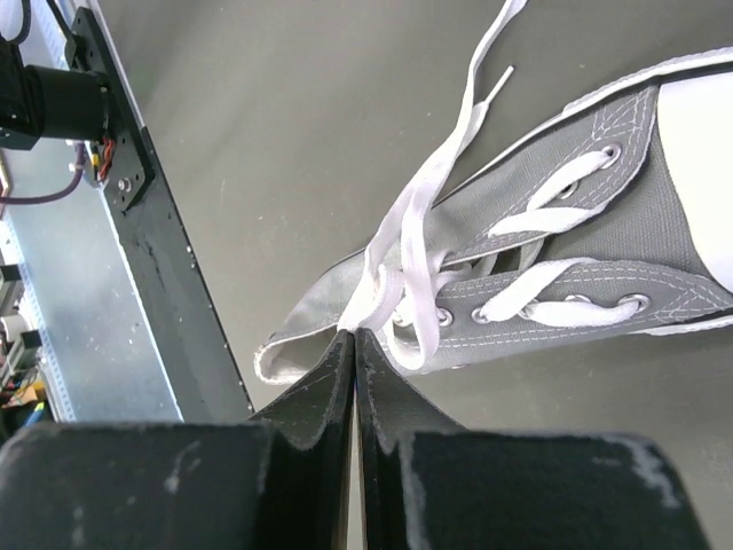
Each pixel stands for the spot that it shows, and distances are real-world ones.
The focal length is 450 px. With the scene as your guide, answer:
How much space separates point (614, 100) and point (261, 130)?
231 mm

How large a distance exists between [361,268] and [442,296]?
0.224 feet

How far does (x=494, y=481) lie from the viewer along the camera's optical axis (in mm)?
32

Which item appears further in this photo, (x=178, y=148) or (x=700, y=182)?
(x=178, y=148)

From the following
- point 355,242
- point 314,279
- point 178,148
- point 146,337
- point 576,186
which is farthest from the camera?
point 146,337

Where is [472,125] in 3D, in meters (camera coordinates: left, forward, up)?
(-0.050, 0.211, 0.072)

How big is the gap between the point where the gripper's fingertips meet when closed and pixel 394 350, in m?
0.034

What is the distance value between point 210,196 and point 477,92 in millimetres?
241

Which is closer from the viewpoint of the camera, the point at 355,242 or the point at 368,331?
the point at 368,331

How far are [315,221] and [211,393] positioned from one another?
0.703 feet

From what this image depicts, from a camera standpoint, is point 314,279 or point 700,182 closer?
point 700,182

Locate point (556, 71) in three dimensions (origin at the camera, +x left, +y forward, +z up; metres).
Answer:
(-0.080, 0.189, 0.088)

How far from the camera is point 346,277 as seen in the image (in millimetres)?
234

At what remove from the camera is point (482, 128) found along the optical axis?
0.214 meters

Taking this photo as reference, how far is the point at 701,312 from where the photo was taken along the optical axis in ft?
0.458

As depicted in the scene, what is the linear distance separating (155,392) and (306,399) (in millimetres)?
462

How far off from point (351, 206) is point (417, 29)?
102mm

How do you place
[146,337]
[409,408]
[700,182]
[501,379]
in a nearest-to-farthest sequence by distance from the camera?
[409,408] < [700,182] < [501,379] < [146,337]

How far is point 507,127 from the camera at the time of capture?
206 millimetres

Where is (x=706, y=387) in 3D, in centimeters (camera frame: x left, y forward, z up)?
(-13.3, 17.4, -4.3)

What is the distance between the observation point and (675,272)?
5.22 inches

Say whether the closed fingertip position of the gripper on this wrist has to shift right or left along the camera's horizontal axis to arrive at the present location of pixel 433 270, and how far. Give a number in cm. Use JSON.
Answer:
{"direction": "right", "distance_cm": 2.9}

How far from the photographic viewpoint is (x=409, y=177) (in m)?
0.244

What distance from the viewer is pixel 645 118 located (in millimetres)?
140

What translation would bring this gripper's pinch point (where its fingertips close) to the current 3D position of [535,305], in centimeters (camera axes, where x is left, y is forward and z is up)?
(-6.2, 0.7, 1.1)

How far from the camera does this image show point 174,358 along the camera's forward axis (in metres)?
0.443

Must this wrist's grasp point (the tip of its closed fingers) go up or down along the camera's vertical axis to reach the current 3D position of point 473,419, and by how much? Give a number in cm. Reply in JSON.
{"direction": "down", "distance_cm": 5.7}
